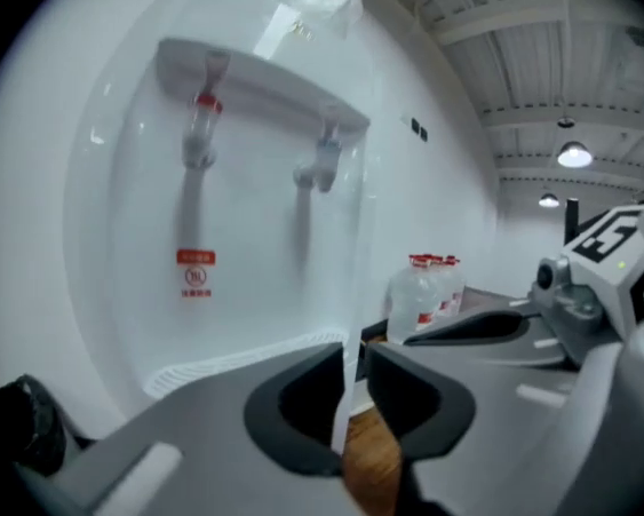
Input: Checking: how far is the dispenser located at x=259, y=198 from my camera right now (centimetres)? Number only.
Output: 16.1
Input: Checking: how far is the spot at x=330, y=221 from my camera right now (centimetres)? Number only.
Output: 20.9
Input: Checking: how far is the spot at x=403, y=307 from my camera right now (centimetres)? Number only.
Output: 80.1
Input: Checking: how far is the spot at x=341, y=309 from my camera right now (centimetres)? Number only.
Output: 22.5
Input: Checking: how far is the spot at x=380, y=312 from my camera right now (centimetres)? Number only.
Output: 92.7
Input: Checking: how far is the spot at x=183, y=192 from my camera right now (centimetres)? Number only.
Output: 12.3
